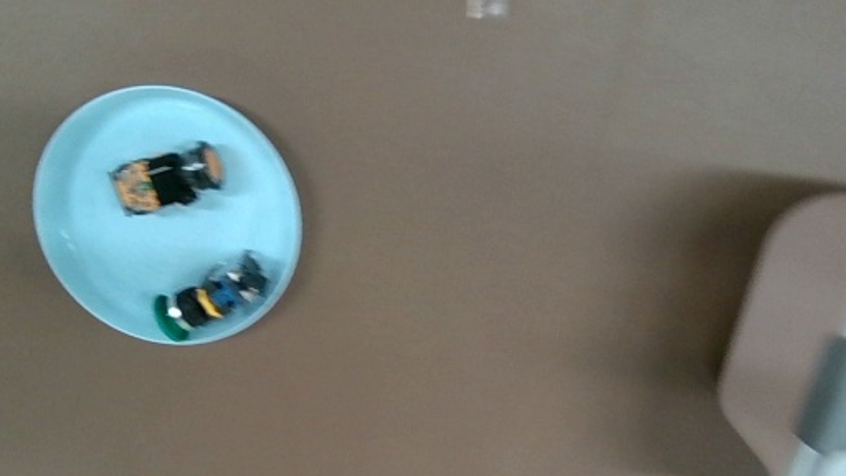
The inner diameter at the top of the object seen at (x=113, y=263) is 177 mm.
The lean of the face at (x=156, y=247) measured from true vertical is 89 deg.
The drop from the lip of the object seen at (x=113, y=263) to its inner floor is 17 mm.
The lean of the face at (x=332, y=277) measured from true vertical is 90 deg.
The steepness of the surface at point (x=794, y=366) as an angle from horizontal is 75 deg.
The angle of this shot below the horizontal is 76 deg.
